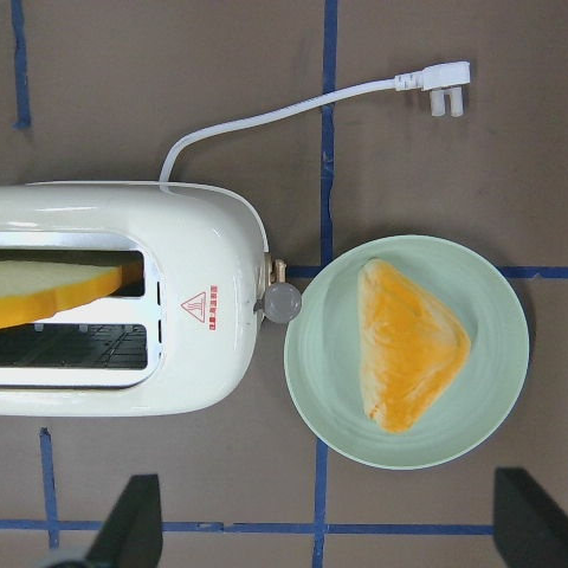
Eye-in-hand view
Query: To carry something from the grey knob located at 282,301 over to the white toaster located at 163,346, which direction in the camera image does the arm travel, left or right?
Result: Left.
Query: Which way should I slide the crop box to centre the white toaster located at 163,346, left or right?
Result: Left.
